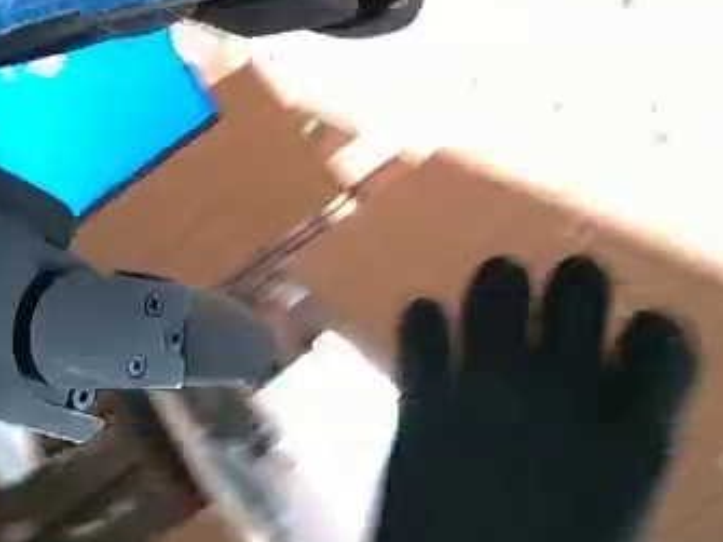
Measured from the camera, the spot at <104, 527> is 2.660 meters away.
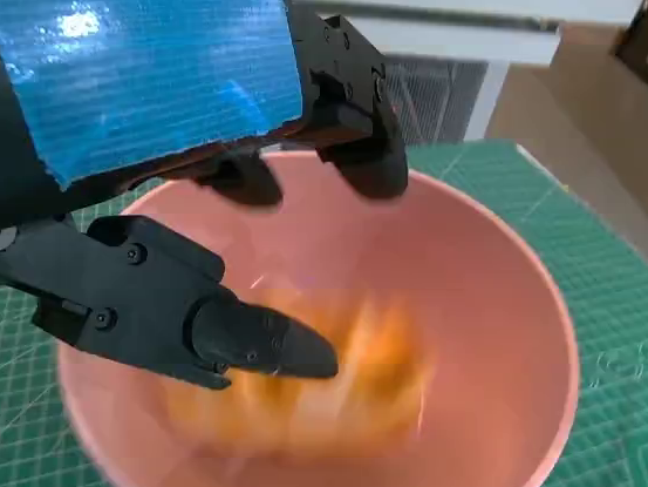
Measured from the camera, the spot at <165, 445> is 0.157 meters away.
